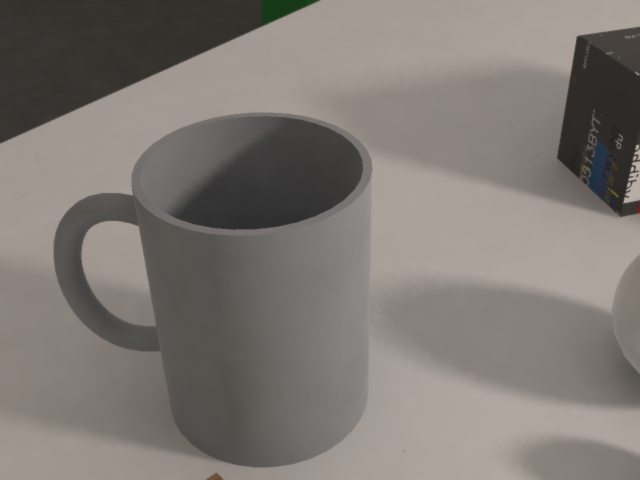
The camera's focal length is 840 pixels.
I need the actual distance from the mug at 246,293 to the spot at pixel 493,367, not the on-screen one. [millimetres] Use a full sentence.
The Euclidean distance from the mug at 246,293 to the spot at pixel 493,367 measures 132 millimeters.

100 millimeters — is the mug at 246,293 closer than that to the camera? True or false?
false

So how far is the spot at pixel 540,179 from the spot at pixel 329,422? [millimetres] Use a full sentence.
In the real scene, the spot at pixel 540,179 and the spot at pixel 329,422 are separated by 221 millimeters, point to point.

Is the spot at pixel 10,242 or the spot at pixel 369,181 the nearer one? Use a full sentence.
Of the spot at pixel 10,242 and the spot at pixel 369,181, the lower depth value goes to the spot at pixel 369,181.

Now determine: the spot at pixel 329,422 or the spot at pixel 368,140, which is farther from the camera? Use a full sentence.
As for the spot at pixel 329,422 and the spot at pixel 368,140, the farther away is the spot at pixel 368,140.

